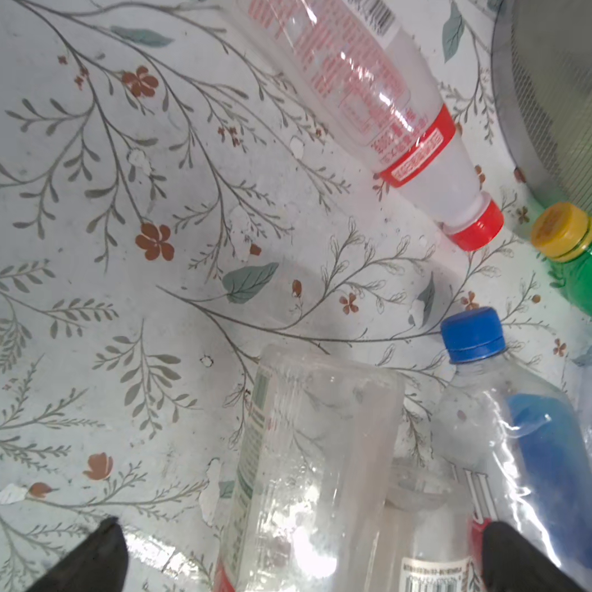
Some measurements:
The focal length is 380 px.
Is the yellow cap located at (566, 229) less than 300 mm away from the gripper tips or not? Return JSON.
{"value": true}

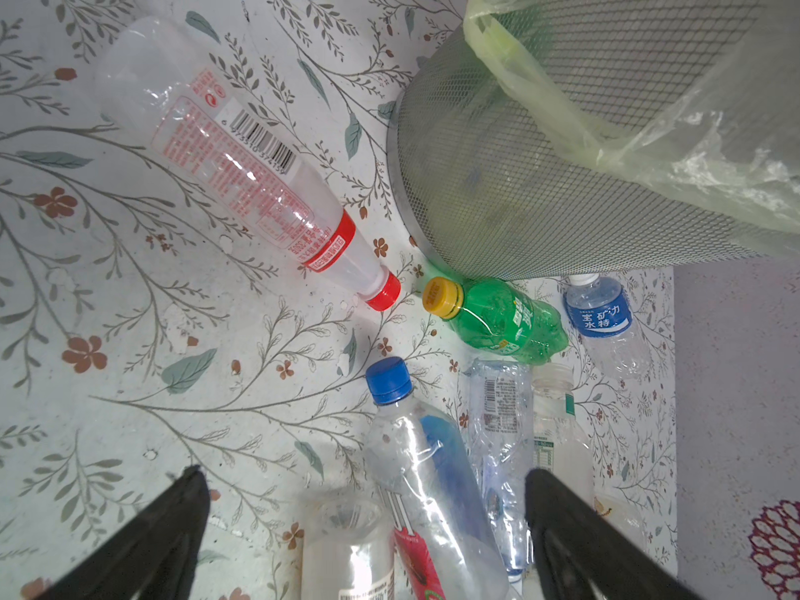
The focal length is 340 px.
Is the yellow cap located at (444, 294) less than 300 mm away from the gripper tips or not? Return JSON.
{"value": true}

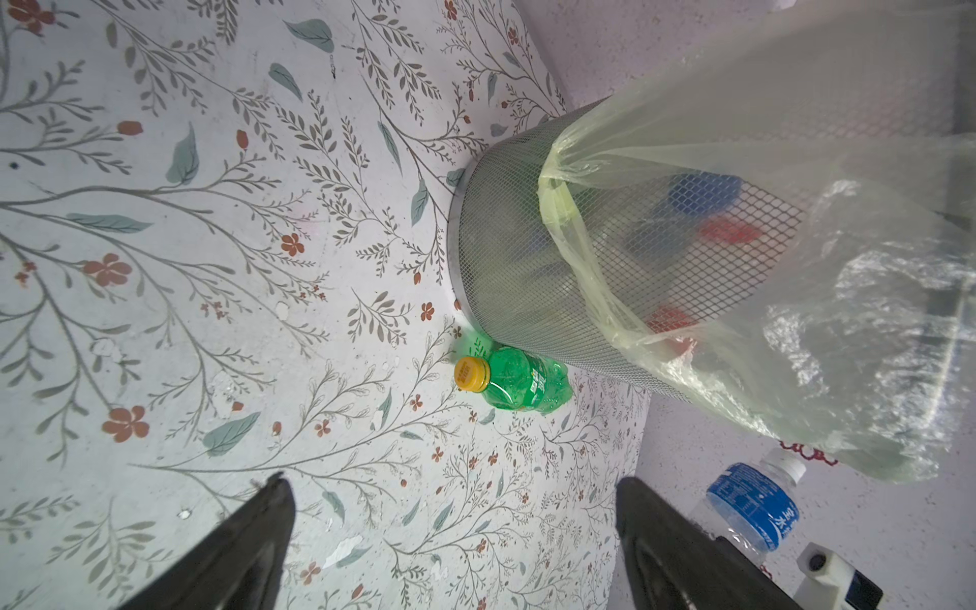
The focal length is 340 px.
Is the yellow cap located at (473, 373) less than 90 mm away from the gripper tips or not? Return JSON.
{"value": false}

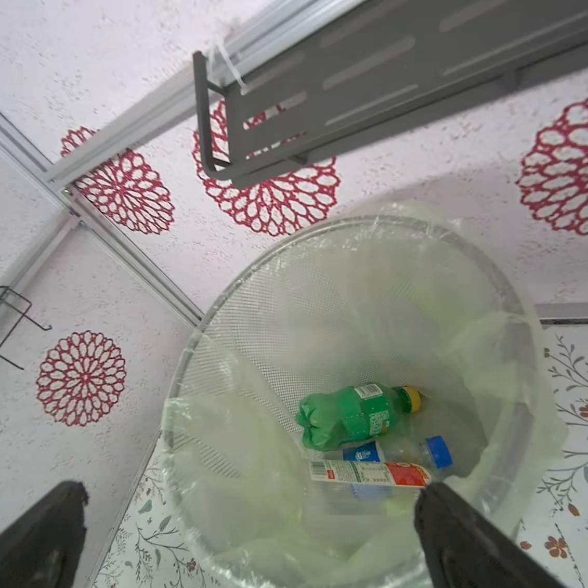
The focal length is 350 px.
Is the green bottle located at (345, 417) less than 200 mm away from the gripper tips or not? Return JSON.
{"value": false}

